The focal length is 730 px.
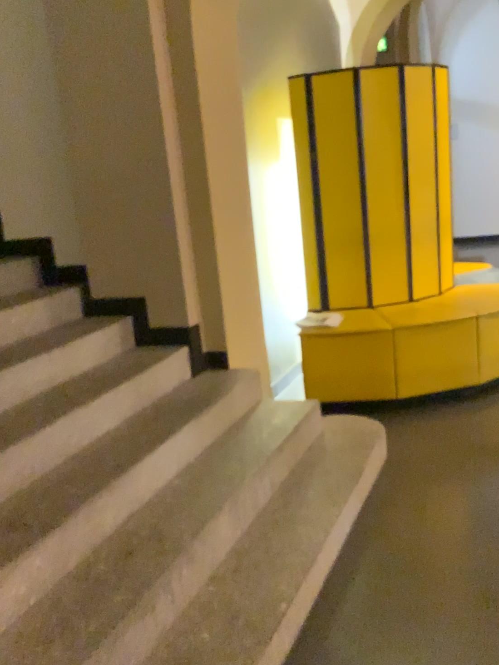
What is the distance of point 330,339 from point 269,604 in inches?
84.4

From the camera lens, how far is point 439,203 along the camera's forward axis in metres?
4.69

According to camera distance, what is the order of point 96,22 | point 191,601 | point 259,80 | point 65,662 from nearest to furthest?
point 65,662 → point 191,601 → point 96,22 → point 259,80

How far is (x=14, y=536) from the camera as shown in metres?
2.08

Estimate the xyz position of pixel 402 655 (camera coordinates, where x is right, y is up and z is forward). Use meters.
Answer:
(0.44, -0.93, 2.09)

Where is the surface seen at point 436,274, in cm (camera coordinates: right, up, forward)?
(121, 38, 478)

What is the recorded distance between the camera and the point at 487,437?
12.0 ft

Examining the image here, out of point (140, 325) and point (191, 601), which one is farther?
point (140, 325)

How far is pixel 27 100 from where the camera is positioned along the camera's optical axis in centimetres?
373

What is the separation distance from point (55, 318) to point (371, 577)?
6.38 feet

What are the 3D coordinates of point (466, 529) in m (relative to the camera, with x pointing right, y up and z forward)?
(0.82, -0.75, 2.77)

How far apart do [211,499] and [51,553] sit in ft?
2.10

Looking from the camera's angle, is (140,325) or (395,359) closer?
(140,325)

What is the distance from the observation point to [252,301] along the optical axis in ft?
13.0

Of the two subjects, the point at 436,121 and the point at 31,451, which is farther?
the point at 436,121

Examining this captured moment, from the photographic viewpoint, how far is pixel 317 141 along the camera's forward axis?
451 centimetres

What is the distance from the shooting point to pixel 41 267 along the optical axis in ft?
12.6

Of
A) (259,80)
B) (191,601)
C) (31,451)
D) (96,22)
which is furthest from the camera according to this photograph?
(259,80)

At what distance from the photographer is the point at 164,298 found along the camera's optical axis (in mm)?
3600

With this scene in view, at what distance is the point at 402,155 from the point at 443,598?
9.74ft

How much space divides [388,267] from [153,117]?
1.92 metres

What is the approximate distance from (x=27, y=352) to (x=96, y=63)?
1.36 m

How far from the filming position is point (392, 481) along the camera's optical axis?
10.7ft
